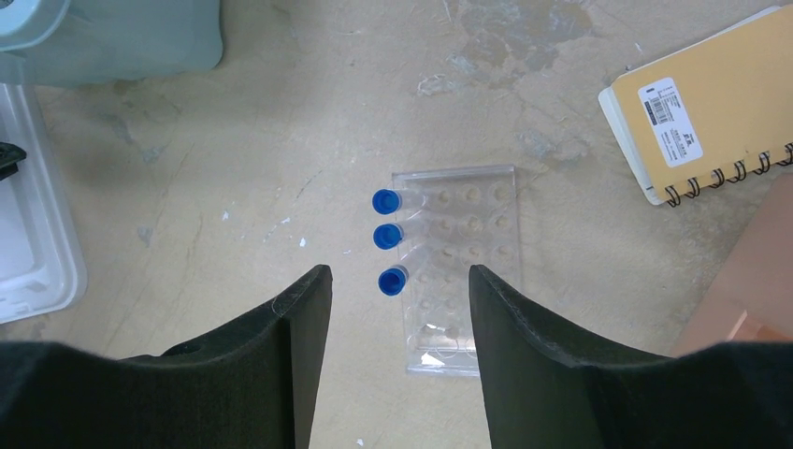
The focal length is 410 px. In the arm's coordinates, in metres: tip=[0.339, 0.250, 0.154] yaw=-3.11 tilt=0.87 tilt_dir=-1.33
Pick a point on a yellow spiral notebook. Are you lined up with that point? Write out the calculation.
Yellow spiral notebook: pixel (698, 109)
Spot straight below the gripper: (450, 242)
Gap right in the picture: about 0.146 m
Gap up in the picture: about 0.080 m
Picture right, in the arm's axes = (cos(yaw), sin(yaw)) = (cos(-3.11), sin(-3.11)) = (-1.000, -0.032)
Picture up, in the arm's axes = (-sin(yaw), cos(yaw)) = (0.032, -1.000)
Move = gap right * picture right + gap up * picture up = 0.146 * (-1.000, -0.032) + 0.080 * (0.032, -1.000) = (-0.143, -0.085) m
New position = tip + move = (0.339, 0.250) + (-0.143, -0.085) = (0.196, 0.165) m
Distance to move = sqrt((-0.143)^2 + (-0.085)^2) = 0.166 m
Lined up (within 0.02 m)? 0.166 >= 0.02, so no
